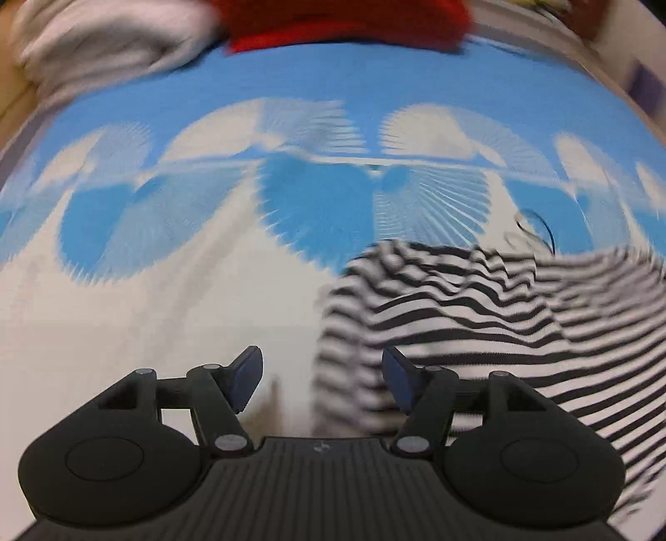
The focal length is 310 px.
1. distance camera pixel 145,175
Its depth is about 31.7 cm.
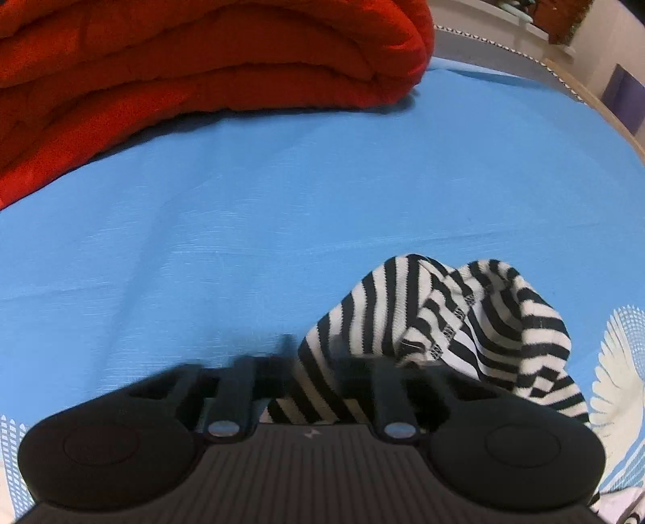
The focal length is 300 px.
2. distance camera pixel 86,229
Its depth is about 19.3 cm.
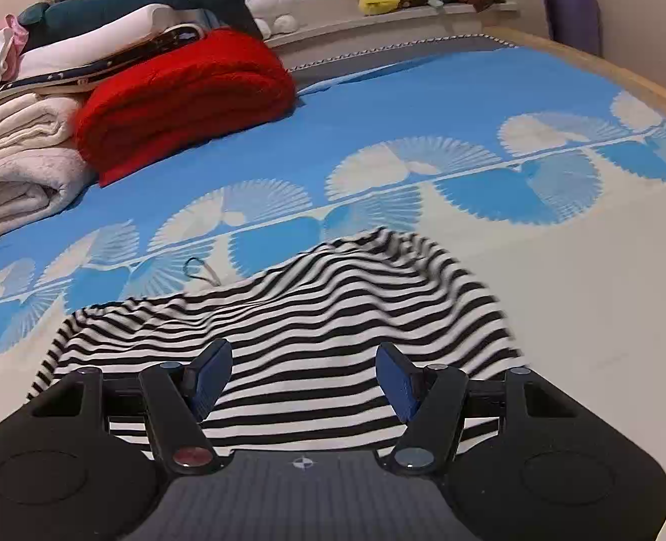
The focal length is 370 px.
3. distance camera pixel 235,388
Its depth is about 26.8 cm.
